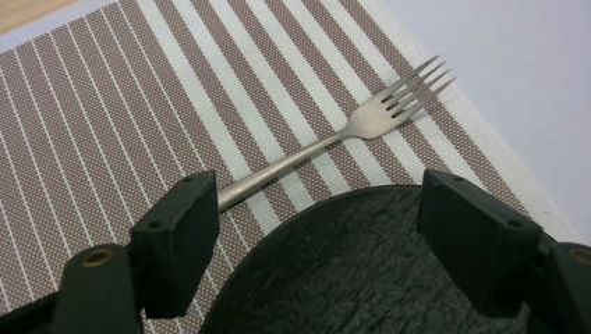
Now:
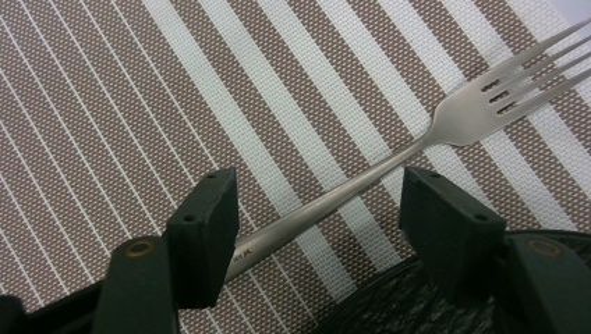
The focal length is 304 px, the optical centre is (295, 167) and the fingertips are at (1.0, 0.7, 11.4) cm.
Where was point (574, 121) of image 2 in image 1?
[445, 126]
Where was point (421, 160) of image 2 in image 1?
[341, 148]
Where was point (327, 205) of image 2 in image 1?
[270, 174]
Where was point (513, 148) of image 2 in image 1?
[405, 142]
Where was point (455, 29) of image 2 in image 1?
[362, 61]
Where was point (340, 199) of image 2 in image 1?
[279, 171]
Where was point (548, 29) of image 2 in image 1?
[418, 61]
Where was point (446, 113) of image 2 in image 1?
[358, 117]
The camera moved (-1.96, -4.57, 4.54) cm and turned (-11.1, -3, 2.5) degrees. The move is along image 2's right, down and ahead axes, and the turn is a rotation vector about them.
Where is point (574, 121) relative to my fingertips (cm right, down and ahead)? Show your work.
Match in image 1: (445, 126)
Lens distortion: small
Without the rotation = (445, 126) rotated by (11.1, 3, -2.5) degrees = (470, 54)
Disparity in x = 470 - 574 = -104 px
Pixels from centre = 470 - 295 = 175 px
Depth = (focal length * move right - pixels from centre * move ahead) / disparity = (304 * (-1.96) - 175 * 4.54) / (-104) = (-595.84 - 794.5) / (-104) = -1390.34 / (-104) = 13.4 cm
Right of the camera: about 12.5 cm
Down from the camera: about -2.0 cm
Offset = (right, down, depth) - fingertips = (12.5, -2.0, 13.4) - (1.0, 0.7, 11.4) = (11.5, -2.7, 2.0) cm
Would the fingertips close on that exact spot? no
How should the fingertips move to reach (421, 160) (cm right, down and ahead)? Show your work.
Match in image 1: (341, 148)
Lens distortion: small
Without the rotation = (341, 148) rotated by (11.1, 3, -2.5) degrees = (357, 84)
Disparity in y = 84 - 160 = -76 px
Pixels from centre = 84 - 167 = -83 px
Depth = (focal length * move down - pixels from centre * move ahead) / disparity = (304 * (-4.57) - (-83) * 4.54) / (-76) = (-1389.28 - (-376.82)) / (-76) = -1012.46 / (-76) = 13.3 cm
Right of the camera = (x - centre x) * depth / focal length = (421 - 295) * 13.3 / 304 = 5.5 cm
Down from the camera = (y - centre y) * depth / focal length = (160 - 167) * 13.3 / 304 = -0.3 cm
Offset = (right, down, depth) - fingertips = (5.5, -0.3, 13.3) - (1.0, 0.7, 11.4) = (4.5, -1.0, 1.9) cm
Would the fingertips close on that exact spot? no
